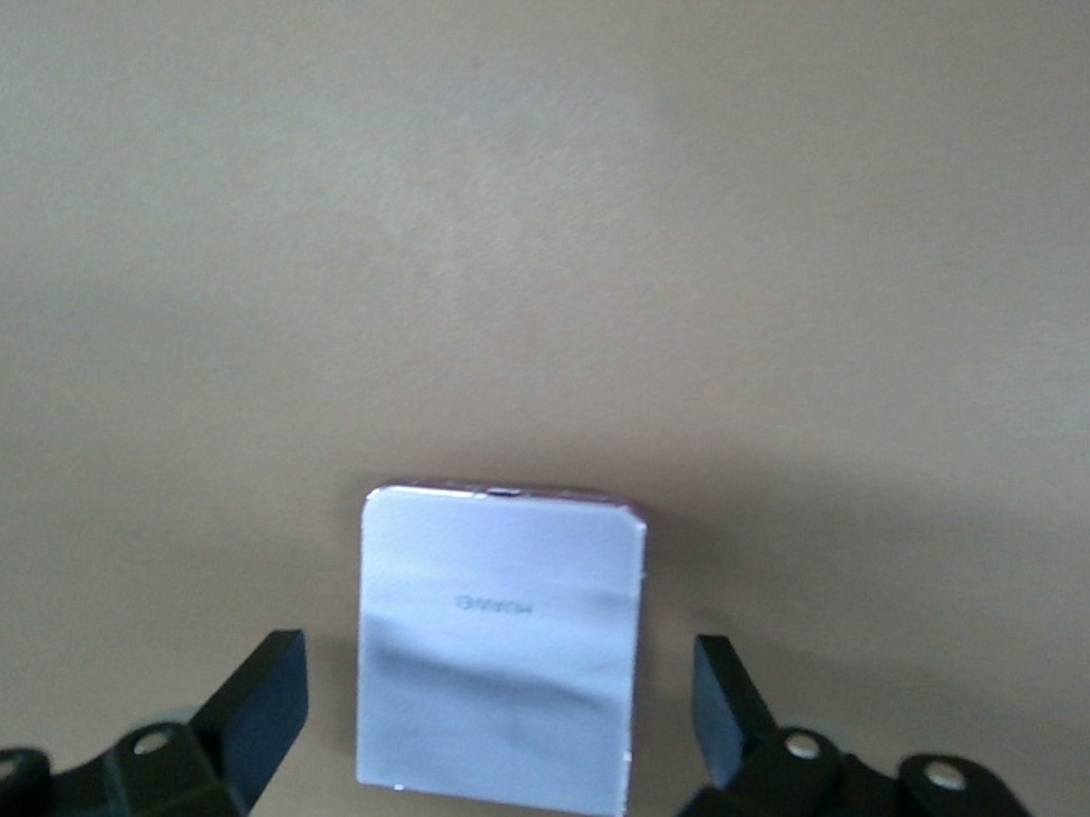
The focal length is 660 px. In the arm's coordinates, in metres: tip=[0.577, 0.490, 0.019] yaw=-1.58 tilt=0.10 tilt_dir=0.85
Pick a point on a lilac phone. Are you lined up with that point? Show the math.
Lilac phone: pixel (501, 639)
Spot straight below the gripper: (509, 639)
Error right in the picture ~ -0.003 m
Error up in the picture ~ 0.001 m
Picture right, in the arm's axes = (cos(yaw), sin(yaw)) = (cos(-1.58), sin(-1.58)) = (-0.009, -1.000)
Picture up, in the arm's axes = (-sin(yaw), cos(yaw)) = (1.000, -0.009)
Move = error right * picture right + error up * picture up = -0.003 * (-0.009, -1.000) + 0.001 * (1.000, -0.009) = (0.001, 0.003) m
Goal = tip + move = (0.577, 0.490) + (0.001, 0.003) = (0.578, 0.493) m
Length of the move = sqrt(0.001**2 + 0.003**2) = 0.003 m
Lined up (within 0.02 m)? 0.003 < 0.02, so yes
